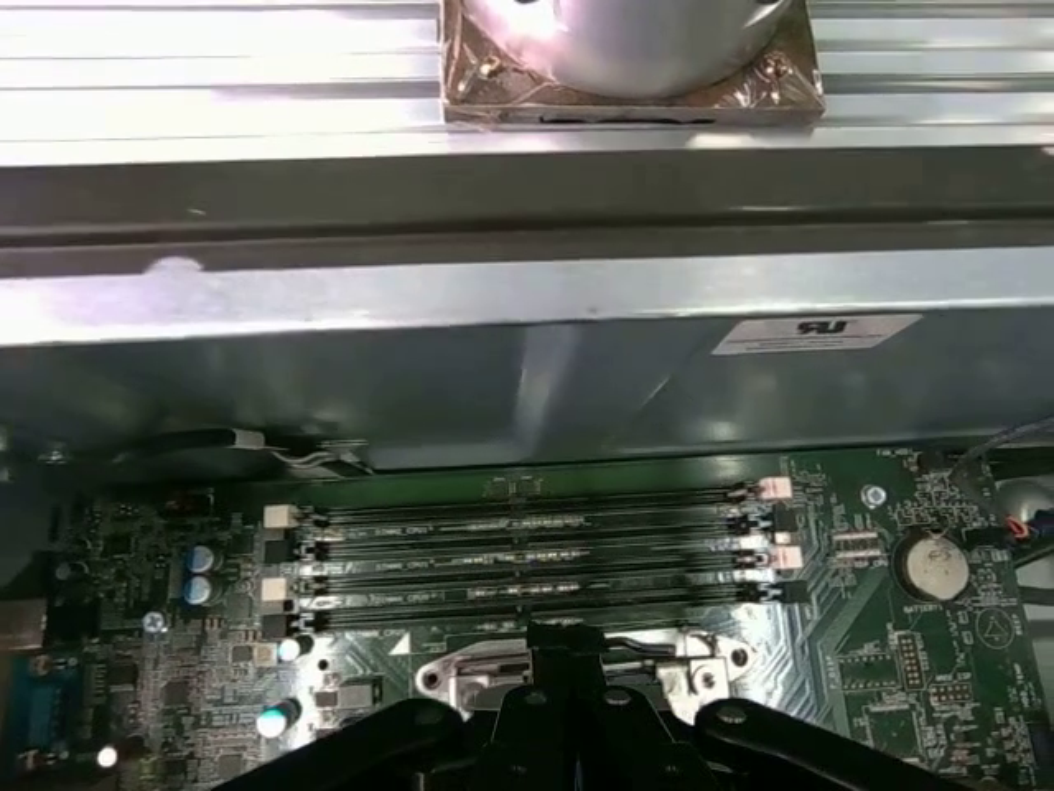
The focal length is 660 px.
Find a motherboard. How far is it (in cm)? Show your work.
Position in the image: (233, 622)
Edges: (48, 621), (1023, 619)
Apparent size = sqrt((1023 - 48)^2 + (621 - 619)^2) = 975 px
Actual size ≈ 29.6 cm
Depth = focal length * actual size / apparent size = 660 * 29.6 / 975 = 20.0 cm
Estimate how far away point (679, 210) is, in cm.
6.9
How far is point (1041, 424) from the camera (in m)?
0.19
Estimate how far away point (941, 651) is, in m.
0.21
